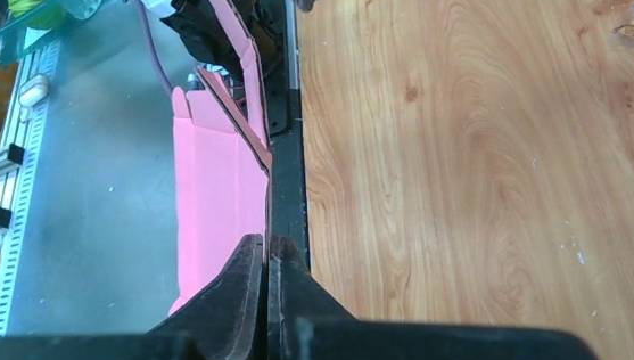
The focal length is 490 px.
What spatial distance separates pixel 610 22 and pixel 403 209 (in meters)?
0.217

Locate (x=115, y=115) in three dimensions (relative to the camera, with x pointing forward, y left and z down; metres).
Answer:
(0.672, 0.288, -0.092)

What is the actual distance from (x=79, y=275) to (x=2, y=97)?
2.181 meters

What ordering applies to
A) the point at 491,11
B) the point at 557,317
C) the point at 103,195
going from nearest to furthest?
the point at 557,317
the point at 491,11
the point at 103,195

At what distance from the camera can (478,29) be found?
1.519ft

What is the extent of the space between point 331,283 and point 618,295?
21.0 cm

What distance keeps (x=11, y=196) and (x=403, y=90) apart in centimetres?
62.9

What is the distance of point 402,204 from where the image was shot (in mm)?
435

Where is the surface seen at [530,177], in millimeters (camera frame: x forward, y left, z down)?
(396, -164, -2)

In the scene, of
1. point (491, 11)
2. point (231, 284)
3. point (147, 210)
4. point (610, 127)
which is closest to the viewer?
point (231, 284)

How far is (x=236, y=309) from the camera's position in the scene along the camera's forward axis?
8.6 cm

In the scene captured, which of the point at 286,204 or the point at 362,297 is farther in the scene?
the point at 286,204

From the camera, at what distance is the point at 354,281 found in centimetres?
42.9

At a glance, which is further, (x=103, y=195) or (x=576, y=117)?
(x=103, y=195)

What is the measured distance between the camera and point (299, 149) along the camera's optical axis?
1.658 feet

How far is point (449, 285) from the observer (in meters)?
0.393

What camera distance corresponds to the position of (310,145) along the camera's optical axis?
0.503 meters

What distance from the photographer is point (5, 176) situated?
0.758 metres

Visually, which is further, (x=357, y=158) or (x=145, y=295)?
(x=145, y=295)

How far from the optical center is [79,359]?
3.1 cm

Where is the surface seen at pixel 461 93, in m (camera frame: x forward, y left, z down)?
(0.447, -0.126, -0.076)

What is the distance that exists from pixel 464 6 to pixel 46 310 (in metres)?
0.604

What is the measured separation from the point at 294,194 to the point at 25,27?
1.972 ft
